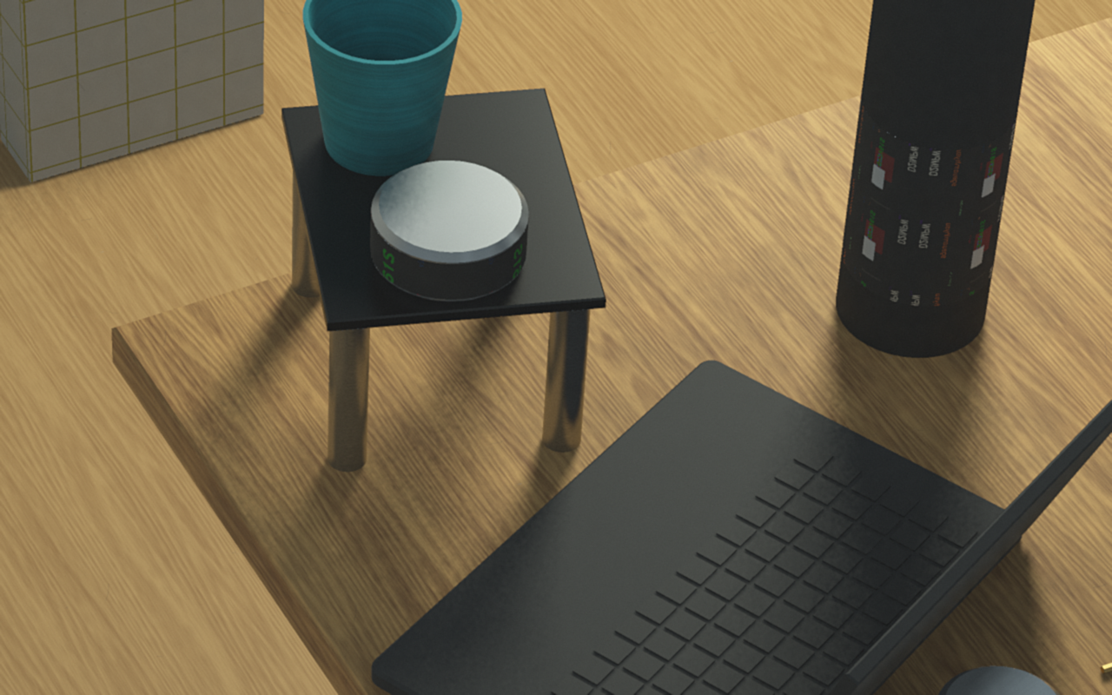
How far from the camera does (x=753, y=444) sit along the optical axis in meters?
2.30

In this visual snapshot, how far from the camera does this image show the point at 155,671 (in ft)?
10.60

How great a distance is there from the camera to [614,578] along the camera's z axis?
2.21m

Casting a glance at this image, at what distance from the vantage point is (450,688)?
2.15 metres

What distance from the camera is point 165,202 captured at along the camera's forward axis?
365.7 centimetres

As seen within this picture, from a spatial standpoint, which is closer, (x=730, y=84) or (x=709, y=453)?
(x=709, y=453)

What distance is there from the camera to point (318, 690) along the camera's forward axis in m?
3.23

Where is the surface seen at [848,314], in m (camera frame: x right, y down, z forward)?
(0.169, -0.019, 2.387)

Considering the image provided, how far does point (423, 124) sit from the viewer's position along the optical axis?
7.454 ft

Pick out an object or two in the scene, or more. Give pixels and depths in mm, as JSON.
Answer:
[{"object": "laptop", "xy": [723, 560], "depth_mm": 2228}]

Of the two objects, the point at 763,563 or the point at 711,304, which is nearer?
the point at 763,563

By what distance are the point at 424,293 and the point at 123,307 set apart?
137.7 cm

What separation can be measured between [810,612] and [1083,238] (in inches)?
14.97

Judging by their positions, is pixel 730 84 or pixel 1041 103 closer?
pixel 1041 103

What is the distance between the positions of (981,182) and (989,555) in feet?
1.03

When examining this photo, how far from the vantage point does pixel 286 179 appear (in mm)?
3689

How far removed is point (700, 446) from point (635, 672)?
18.1 cm

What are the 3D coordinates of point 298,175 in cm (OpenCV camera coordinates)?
(-14.3, -9.5, 228.6)
